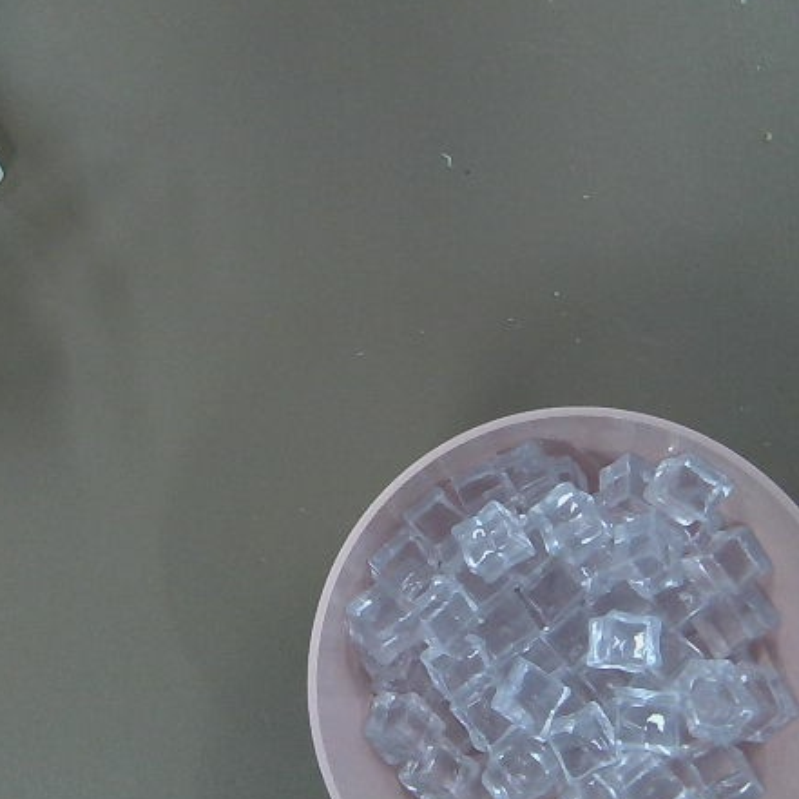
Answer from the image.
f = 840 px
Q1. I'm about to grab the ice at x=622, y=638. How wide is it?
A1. It measures about 1.1 inches.

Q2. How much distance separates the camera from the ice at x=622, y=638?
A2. 13.1 inches from the camera.

